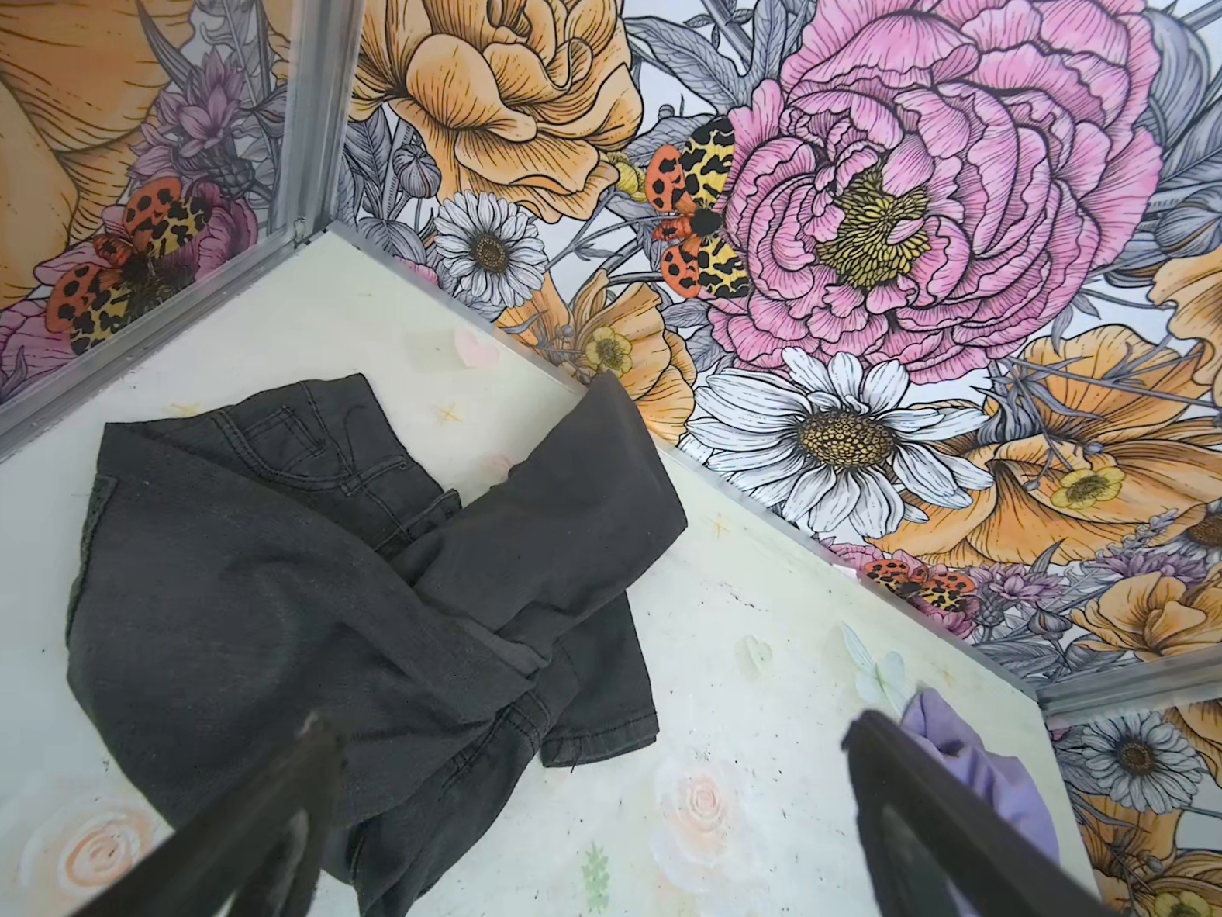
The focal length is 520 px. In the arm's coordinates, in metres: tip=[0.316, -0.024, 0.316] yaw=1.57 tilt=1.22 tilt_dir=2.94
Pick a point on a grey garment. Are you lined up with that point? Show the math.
Grey garment: pixel (287, 586)
Where the gripper would land, going straight down: (329, 870)
Offset right in the image: about -0.067 m
Offset up in the image: about 0.115 m
Image right, in the arm's axes = (cos(yaw), sin(yaw)) = (cos(1.57), sin(1.57)) = (0.001, 1.000)
Image up, in the arm's axes = (-sin(yaw), cos(yaw)) = (-1.000, 0.001)
Move = offset right * image right + offset up * image up = -0.067 * (0.001, 1.000) + 0.115 * (-1.000, 0.001) = (-0.115, -0.067) m
New position = tip + move = (0.316, -0.024) + (-0.115, -0.067) = (0.201, -0.091) m
Distance to move = sqrt((-0.115)^2 + (-0.067)^2) = 0.133 m
Lined up (within 0.02 m)? 0.133 >= 0.02, so no
